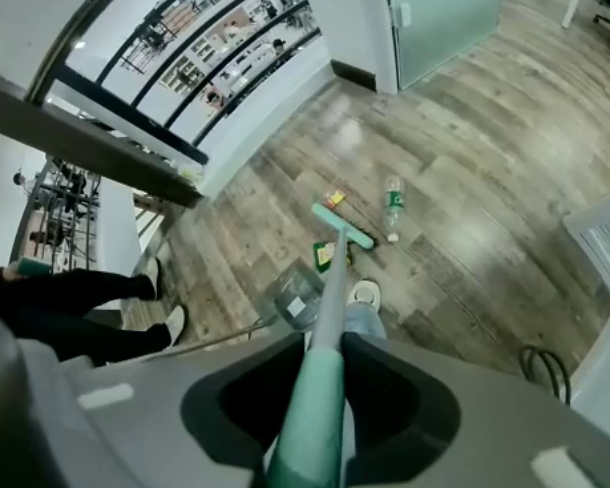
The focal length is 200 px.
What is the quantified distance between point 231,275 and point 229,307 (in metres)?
0.159

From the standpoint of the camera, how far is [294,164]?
3.119 feet

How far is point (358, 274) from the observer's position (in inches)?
28.93

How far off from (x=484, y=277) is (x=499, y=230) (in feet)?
0.599

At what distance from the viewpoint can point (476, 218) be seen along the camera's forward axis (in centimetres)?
58.1

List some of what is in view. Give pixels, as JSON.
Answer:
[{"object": "green broom handle", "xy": [314, 423]}]

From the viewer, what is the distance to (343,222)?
0.647 metres

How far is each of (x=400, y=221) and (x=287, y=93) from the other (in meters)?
0.896

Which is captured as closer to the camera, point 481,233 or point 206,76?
point 481,233

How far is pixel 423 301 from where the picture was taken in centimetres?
62.0

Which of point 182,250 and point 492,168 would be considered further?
point 182,250

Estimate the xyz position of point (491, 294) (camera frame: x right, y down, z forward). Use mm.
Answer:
(636, 180, 520)

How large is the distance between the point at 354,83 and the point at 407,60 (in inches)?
13.10

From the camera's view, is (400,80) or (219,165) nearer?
(400,80)

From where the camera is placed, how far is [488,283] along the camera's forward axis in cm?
53.1

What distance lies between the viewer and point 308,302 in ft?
2.612

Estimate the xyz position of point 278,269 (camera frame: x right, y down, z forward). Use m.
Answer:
(-0.117, 0.110, 0.881)

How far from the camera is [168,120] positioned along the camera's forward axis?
79.6 cm
